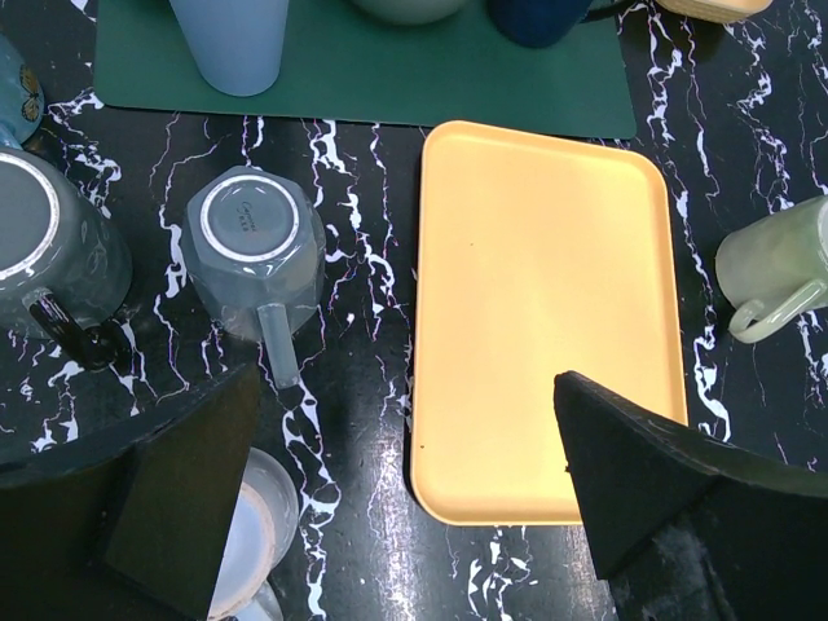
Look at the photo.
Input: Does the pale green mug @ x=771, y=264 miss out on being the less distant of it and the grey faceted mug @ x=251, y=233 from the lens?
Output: yes
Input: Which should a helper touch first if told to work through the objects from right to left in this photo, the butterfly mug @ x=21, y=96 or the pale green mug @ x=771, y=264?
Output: the pale green mug
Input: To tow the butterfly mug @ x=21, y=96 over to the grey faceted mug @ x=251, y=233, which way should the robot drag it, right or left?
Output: right
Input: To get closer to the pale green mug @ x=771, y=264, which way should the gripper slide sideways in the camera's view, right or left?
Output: right
